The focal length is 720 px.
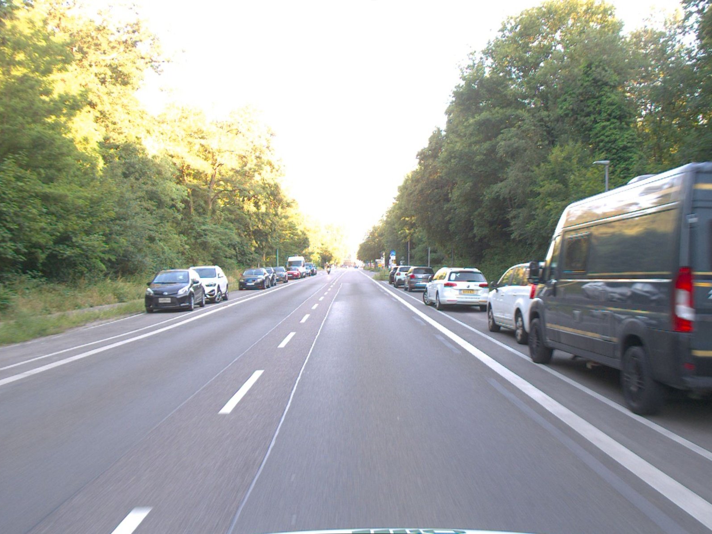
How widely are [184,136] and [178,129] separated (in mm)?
923

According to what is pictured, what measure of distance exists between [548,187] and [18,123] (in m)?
22.1

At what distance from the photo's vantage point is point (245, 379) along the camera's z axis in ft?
32.0

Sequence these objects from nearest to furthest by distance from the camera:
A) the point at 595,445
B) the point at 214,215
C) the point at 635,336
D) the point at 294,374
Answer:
the point at 595,445, the point at 635,336, the point at 294,374, the point at 214,215

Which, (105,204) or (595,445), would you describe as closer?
(595,445)

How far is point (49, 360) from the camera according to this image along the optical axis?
12803 mm

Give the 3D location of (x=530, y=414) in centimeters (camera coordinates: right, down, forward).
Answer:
(182, 146, 744)

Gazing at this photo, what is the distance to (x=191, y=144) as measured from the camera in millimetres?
68579

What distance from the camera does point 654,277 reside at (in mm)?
7394

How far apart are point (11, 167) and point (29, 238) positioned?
3306mm

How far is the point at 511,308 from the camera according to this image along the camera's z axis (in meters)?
15.4

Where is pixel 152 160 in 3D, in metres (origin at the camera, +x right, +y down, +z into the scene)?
(-14.98, -7.48, 53.29)

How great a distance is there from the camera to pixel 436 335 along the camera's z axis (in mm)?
16011

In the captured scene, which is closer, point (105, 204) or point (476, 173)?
point (105, 204)

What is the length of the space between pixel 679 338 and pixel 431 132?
5230 cm

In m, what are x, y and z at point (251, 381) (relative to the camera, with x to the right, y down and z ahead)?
(-1.39, 1.45, 9.59)

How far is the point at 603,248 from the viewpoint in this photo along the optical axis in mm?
8910

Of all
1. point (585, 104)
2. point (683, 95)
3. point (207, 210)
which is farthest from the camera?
point (207, 210)

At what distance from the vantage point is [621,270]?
8.34 metres

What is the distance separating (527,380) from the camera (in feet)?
32.5

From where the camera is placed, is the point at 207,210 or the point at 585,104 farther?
the point at 207,210

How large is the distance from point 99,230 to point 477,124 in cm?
2170

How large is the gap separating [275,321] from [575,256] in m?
11.3
